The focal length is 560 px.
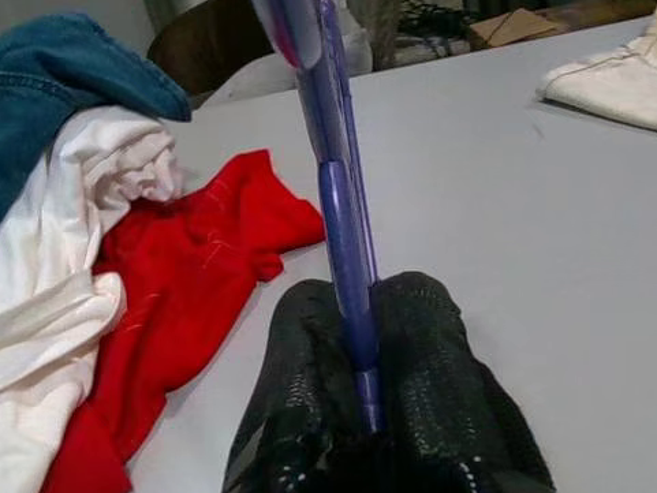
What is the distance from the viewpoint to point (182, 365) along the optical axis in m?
0.274

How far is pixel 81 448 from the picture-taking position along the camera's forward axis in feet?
0.727

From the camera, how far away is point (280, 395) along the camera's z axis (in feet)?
0.211

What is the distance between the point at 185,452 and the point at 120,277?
116mm

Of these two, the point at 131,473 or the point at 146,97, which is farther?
the point at 146,97

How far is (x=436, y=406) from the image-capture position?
0.062 m

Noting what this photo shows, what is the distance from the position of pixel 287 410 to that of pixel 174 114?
1.221ft

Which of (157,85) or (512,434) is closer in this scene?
(512,434)

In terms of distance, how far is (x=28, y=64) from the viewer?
32.2 centimetres

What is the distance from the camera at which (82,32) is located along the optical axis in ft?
1.186

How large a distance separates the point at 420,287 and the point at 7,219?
0.282 meters

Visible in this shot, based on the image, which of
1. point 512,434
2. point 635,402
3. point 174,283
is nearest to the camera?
point 512,434

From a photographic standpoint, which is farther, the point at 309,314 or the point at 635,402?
the point at 635,402

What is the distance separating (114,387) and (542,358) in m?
0.196

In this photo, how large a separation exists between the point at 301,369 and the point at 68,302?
9.25 inches

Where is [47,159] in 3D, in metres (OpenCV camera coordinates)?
(-0.163, -0.051, 0.322)

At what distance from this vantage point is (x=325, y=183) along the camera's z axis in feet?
0.272

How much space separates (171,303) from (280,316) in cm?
23.3

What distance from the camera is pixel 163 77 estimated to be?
0.399m

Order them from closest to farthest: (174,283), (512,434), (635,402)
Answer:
(512,434)
(635,402)
(174,283)

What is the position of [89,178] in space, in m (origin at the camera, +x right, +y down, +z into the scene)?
(-0.141, -0.040, 0.327)

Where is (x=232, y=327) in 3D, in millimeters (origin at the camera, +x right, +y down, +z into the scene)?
(-54, 46, 312)

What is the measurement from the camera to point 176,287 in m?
0.313
